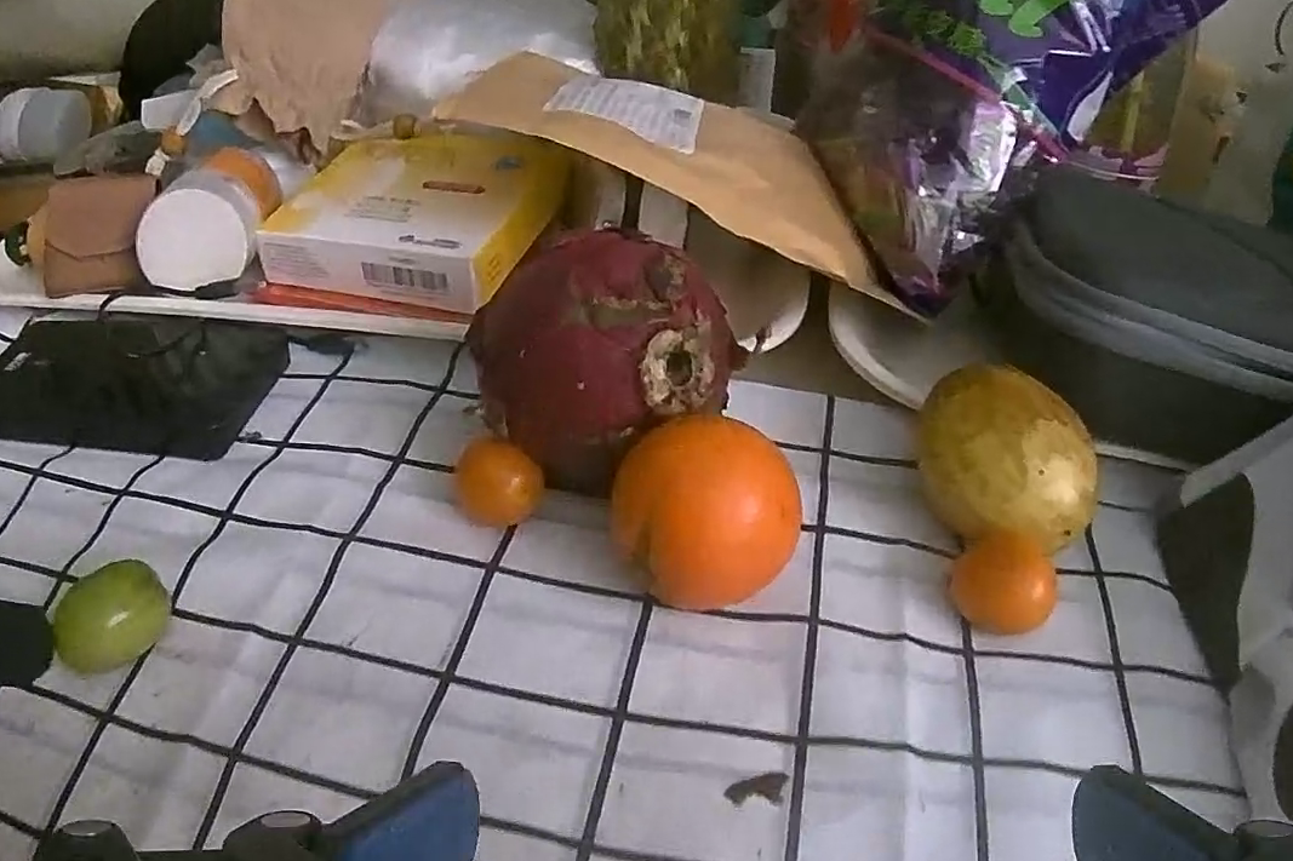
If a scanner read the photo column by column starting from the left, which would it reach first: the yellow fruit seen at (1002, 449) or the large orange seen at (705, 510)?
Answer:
the large orange
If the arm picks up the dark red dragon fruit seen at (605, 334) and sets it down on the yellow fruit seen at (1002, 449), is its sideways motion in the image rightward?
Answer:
yes
